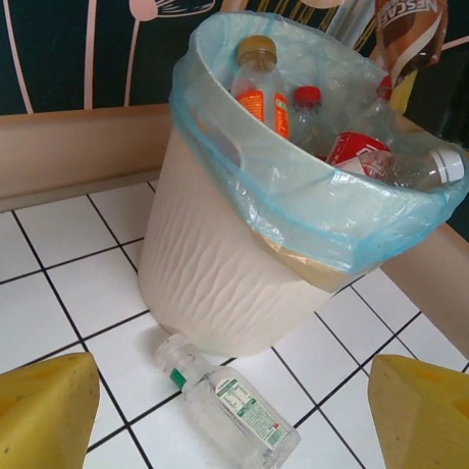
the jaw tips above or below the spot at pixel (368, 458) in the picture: above
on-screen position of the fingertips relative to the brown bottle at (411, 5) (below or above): below
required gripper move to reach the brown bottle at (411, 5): 151 millimeters right, 90 millimeters up, 315 millimeters forward
